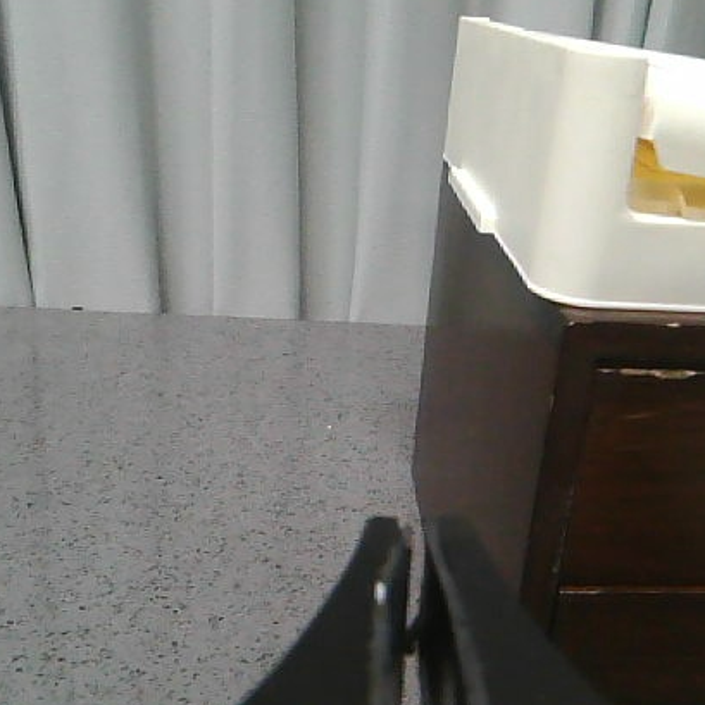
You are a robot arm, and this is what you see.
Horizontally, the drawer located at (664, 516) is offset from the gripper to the right.
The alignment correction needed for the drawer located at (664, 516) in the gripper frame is 8.0 cm to the right and 7.7 cm down.
